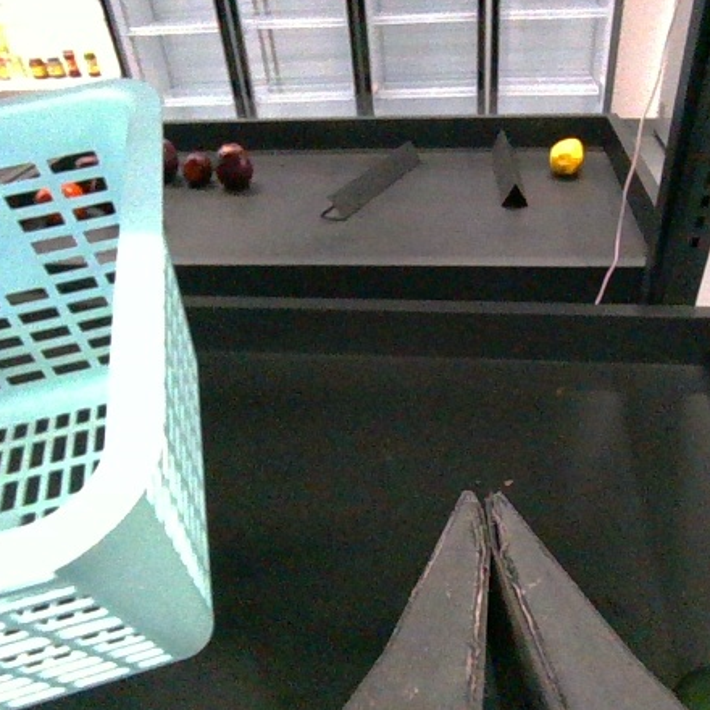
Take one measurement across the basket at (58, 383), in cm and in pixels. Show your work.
Actual size ~ 30.2 cm
Opposite edges: (63, 91), (63, 694)
Apparent size = 694 - 91 = 603 px
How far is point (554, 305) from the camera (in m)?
0.779
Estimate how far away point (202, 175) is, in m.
1.303
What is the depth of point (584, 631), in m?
0.070
